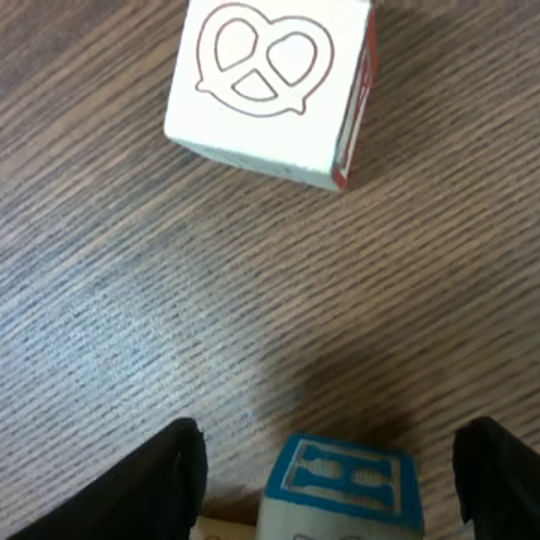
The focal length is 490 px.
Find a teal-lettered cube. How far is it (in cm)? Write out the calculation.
Location: (344, 485)
Endpoints: (267, 486), (417, 486)
Apparent span = 417 − 267 = 150 px
Actual span ≈ 3.1 cm
Depth = focal length × actual span / apparent span = 490 × 3.1 / 150 = 10.1 cm
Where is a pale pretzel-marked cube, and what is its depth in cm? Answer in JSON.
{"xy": [273, 72], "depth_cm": 8.1}
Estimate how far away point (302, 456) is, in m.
0.105
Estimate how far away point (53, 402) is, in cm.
12.4
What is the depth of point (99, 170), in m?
0.118
